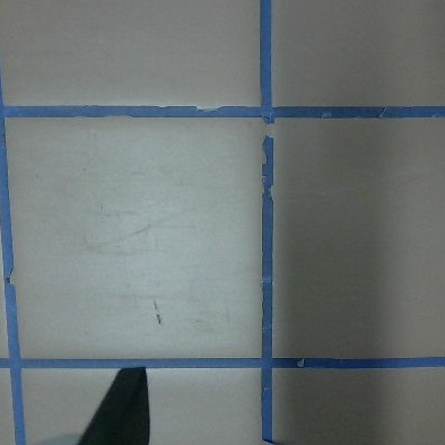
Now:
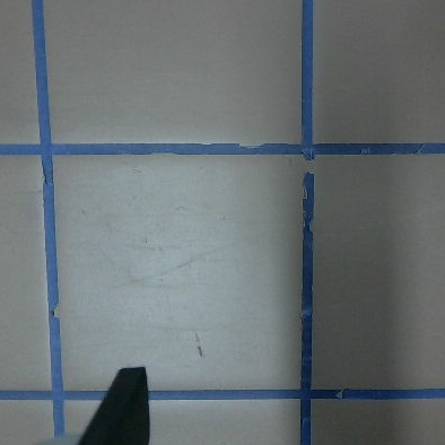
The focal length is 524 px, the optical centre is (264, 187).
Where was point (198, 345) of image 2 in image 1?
[156, 312]
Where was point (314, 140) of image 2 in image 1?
[274, 103]
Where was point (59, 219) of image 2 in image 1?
[12, 184]
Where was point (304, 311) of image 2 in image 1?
[264, 278]
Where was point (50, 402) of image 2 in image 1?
[7, 370]
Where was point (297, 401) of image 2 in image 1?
[258, 370]
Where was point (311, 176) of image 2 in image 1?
[270, 140]
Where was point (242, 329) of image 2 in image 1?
[201, 297]
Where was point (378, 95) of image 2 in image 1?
[340, 56]
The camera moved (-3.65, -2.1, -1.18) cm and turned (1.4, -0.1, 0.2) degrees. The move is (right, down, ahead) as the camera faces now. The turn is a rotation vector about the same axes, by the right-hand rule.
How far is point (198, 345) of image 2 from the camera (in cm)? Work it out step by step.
In image 1: (156, 312)
Lens distortion: small
Corrected for the turn = (156, 312) rotated by (-1.4, 0.1, -0.2) degrees = (157, 326)
Disparity in x = 157 - 198 = -41 px
Pixels from centre = 157 - 264 = -107 px
Depth = (focal length * move right - pixels from centre * move ahead) / disparity = (524 * (-3.65) - (-107) * (-1.18)) / (-41) = (-1912.6 - 126.26) / (-41) = -2038.86 / (-41) = 49.7 cm
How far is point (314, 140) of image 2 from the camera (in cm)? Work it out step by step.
In image 1: (274, 103)
Lens distortion: small
Corrected for the turn = (274, 103) rotated by (-1.4, 0.1, -0.2) degrees = (275, 116)
Disparity in x = 275 - 314 = -39 px
Pixels from centre = 275 - 264 = 11 px
Depth = (focal length * move right - pixels from centre * move ahead) / disparity = (524 * (-3.65) - 11 * (-1.18)) / (-39) = (-1912.6 - (-12.98)) / (-39) = -1899.62 / (-39) = 48.7 cm
